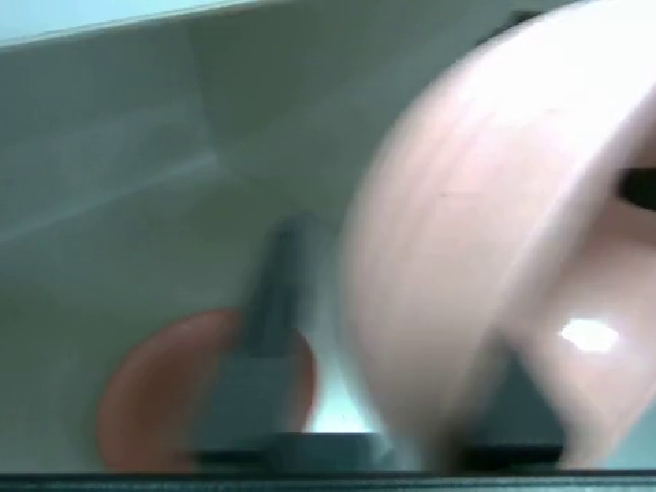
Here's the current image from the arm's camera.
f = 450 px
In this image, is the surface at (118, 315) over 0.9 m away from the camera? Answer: Nope.
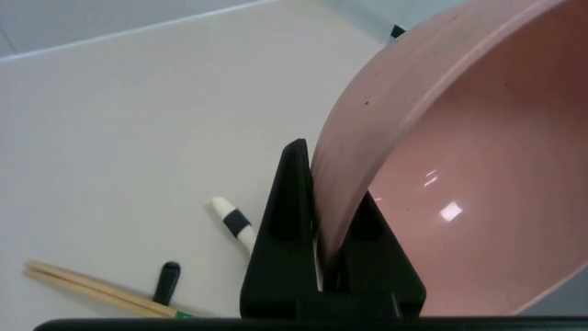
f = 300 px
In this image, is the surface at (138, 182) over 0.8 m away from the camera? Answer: Nope.
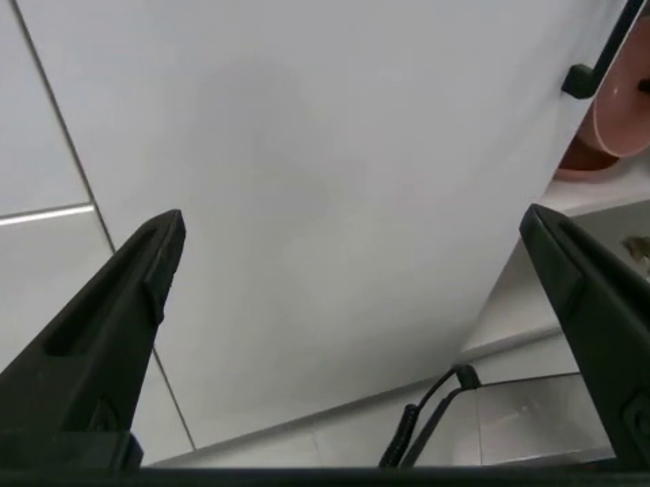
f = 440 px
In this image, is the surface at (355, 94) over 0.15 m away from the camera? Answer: Yep.
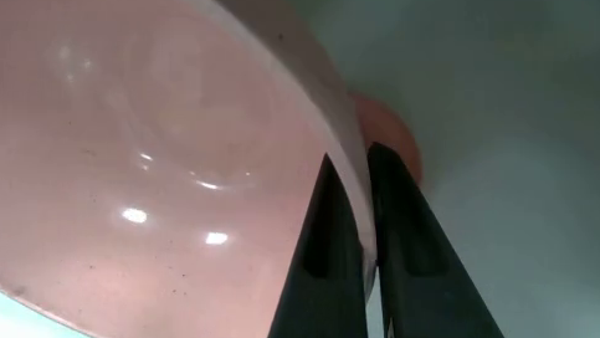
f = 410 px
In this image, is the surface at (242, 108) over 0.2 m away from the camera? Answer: Nope.
